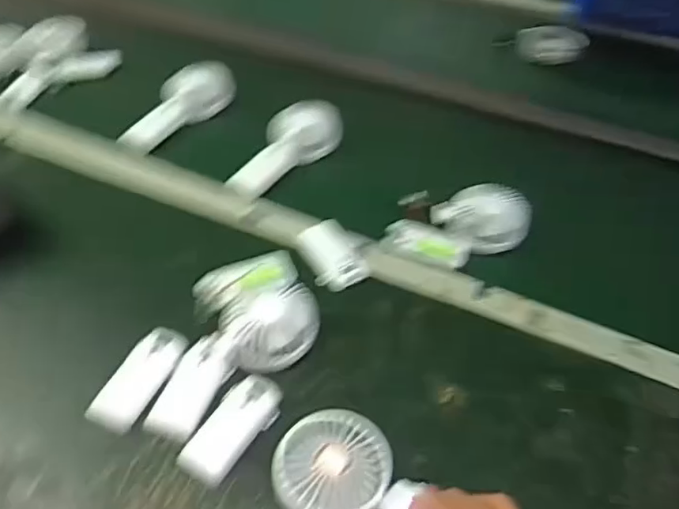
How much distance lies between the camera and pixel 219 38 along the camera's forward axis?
43.41 inches

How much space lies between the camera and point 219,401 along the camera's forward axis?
1.716 feet

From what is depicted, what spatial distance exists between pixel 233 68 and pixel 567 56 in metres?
0.626

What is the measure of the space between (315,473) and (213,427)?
11.7 cm

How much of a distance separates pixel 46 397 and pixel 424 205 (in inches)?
18.41

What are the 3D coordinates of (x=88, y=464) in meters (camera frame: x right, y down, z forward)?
(-0.217, 0.181, 0.488)

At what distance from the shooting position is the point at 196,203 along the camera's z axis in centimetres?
72.5

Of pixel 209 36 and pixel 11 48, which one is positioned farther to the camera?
pixel 209 36

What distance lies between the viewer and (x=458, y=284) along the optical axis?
63.9cm

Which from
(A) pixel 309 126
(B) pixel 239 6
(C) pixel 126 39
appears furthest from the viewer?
(B) pixel 239 6

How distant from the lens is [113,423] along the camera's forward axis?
1.676ft

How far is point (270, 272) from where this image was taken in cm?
61.4

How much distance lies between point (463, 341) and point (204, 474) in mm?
285

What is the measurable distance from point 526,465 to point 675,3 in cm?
133.4

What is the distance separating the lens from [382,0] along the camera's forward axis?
1401mm

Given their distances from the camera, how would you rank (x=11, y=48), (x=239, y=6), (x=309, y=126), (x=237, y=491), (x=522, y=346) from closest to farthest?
(x=237, y=491)
(x=522, y=346)
(x=309, y=126)
(x=11, y=48)
(x=239, y=6)

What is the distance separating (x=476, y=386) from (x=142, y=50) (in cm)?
90.4

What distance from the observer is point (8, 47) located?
974 mm

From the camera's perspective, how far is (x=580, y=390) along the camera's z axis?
533mm

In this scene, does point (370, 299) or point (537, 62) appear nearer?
point (370, 299)

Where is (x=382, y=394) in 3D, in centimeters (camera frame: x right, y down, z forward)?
(4.0, 13.0, 52.6)

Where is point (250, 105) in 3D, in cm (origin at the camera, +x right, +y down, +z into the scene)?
(-17.8, -29.7, 112.6)

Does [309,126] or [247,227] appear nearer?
[247,227]
